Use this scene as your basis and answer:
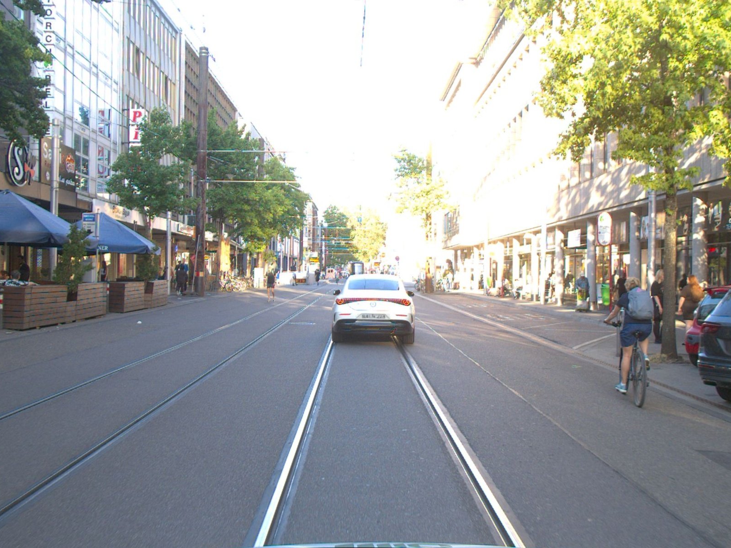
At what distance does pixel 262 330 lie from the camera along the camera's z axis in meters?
19.3

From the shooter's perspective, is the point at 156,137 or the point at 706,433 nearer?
the point at 706,433

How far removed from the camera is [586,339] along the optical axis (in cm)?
1884

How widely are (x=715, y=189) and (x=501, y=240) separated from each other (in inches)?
1206

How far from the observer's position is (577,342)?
18.1m

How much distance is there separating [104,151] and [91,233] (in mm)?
18321

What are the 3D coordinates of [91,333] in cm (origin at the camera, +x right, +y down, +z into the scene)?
(-645, 134, 1725)

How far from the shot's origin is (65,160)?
86.3ft

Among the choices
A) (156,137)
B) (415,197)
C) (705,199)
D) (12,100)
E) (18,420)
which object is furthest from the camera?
(415,197)

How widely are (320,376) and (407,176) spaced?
51409 mm

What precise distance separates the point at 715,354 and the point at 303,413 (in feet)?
17.9

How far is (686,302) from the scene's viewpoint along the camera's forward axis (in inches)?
678

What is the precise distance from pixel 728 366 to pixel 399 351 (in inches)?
236

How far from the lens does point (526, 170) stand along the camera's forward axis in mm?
44182

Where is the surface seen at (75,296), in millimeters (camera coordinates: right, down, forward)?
(-8085, 600, 20432)

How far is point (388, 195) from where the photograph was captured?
60.4 metres

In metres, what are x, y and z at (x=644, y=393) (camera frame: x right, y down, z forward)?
(3.95, 1.62, 10.50)

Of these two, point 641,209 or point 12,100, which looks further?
point 641,209

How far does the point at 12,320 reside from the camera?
1707 cm

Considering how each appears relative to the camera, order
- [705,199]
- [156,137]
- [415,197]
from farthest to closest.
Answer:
[415,197]
[156,137]
[705,199]

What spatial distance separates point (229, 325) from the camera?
67.8ft

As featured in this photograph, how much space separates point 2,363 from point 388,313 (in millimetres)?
7143
